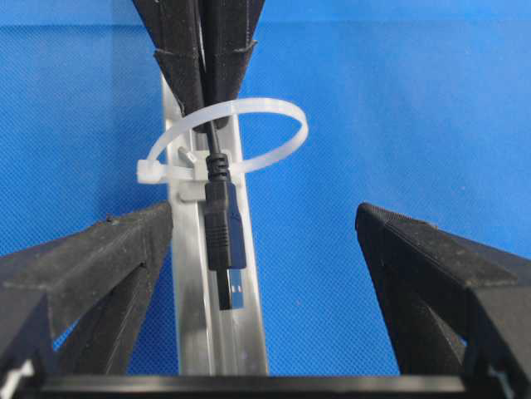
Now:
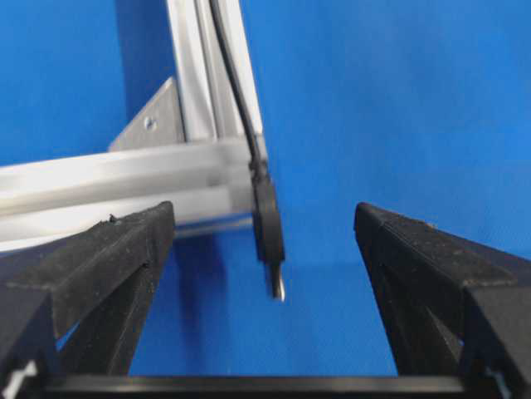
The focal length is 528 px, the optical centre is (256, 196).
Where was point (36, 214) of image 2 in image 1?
out of view
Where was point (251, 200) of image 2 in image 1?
moved
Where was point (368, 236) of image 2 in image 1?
on the gripper
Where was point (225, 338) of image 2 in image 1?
out of view
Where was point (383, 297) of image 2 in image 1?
on the gripper
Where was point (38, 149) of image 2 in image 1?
out of view
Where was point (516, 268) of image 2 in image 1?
on the gripper
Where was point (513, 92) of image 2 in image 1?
out of view
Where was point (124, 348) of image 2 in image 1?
on the gripper
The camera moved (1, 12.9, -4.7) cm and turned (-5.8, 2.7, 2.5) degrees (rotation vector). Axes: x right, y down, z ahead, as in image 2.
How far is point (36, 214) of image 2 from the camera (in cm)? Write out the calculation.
In image 1: out of view, so can't triangulate
Depth by eye: about 18.9 cm
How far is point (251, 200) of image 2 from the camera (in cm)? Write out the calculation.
In image 1: it moved, so can't triangulate
Depth by eye: about 19.4 cm
